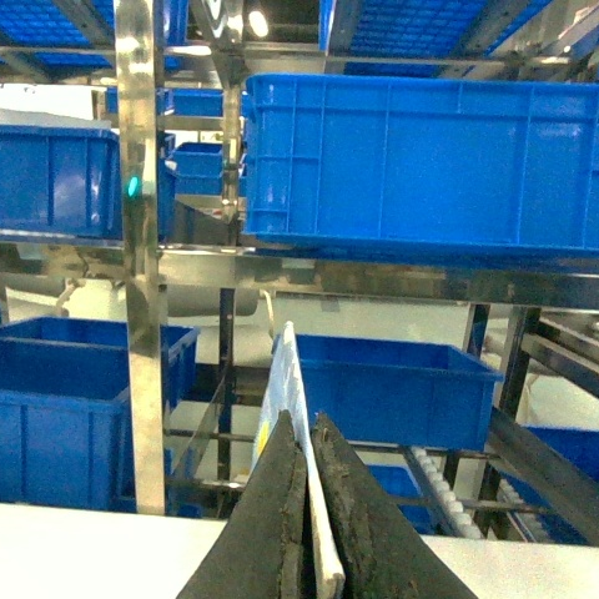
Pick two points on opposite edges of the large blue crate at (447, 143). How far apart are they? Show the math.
True span ~ 16.5 cm
Edges: (444, 250), (450, 81)
Span in pixels = sqrt((450 - 444)**2 + (250 - 81)**2) = 169 px
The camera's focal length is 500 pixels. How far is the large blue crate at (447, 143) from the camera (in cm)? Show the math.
Distance = focal length * true span / span in pixels = 500 * 16.5 / 169 = 48.8 cm
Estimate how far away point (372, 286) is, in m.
0.517
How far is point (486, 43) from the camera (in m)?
0.831
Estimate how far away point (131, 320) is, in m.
0.549
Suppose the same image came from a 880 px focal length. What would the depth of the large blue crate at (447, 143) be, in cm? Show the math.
Distance = focal length * true span / span in pixels = 880 * 16.5 / 169 = 85.9 cm
